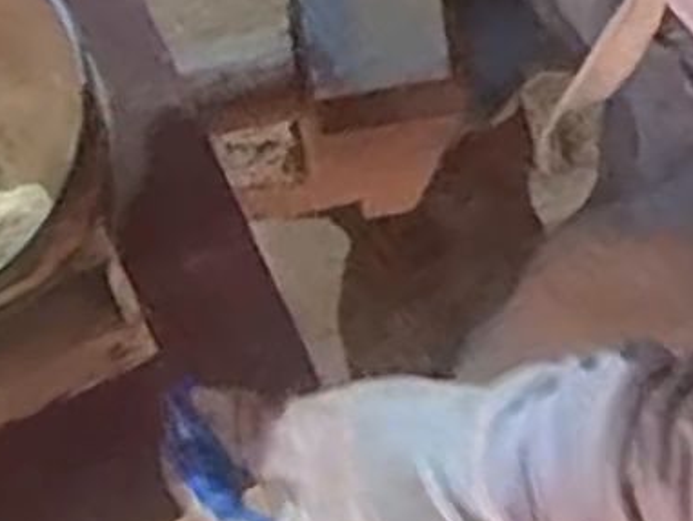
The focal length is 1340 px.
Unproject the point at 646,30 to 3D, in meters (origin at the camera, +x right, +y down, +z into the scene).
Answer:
(0.086, -0.066, 0.388)

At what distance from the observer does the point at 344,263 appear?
1272mm

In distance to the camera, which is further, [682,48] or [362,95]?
[362,95]

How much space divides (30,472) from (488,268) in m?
0.799

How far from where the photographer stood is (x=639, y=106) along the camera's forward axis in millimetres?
422

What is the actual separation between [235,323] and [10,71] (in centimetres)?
13.4

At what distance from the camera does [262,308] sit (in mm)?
522

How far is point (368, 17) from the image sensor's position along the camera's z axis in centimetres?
56.5

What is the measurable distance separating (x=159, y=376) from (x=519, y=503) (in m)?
0.177

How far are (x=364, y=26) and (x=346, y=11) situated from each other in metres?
0.010

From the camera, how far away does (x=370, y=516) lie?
1.371 ft

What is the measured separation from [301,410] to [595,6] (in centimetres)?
16.0

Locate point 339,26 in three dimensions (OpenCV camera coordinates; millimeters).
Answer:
(-3, -99, 564)

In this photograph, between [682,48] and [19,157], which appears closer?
[682,48]

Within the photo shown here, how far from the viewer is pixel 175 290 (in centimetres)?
52.6

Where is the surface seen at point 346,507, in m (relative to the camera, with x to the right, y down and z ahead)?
(-0.001, 0.075, 0.421)

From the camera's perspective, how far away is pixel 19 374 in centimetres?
51.7

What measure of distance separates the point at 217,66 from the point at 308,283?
69.6cm

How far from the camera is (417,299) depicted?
49.88 inches

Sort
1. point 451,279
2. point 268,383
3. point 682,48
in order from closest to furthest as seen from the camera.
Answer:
point 682,48
point 268,383
point 451,279

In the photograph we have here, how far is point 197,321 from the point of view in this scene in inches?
20.62

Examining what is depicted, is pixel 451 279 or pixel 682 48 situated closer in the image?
pixel 682 48

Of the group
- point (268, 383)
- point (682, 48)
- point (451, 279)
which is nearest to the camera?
point (682, 48)
